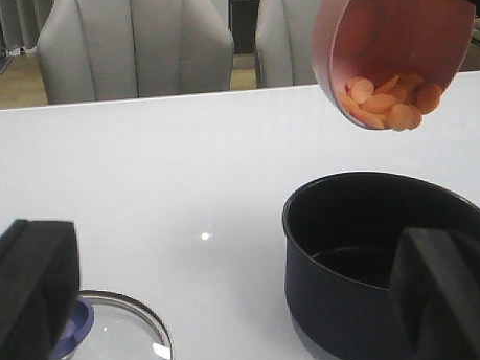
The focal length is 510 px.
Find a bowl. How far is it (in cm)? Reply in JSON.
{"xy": [345, 220], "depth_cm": 50.3}
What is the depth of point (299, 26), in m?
1.38
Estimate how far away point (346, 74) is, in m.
0.39
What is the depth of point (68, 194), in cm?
63.2
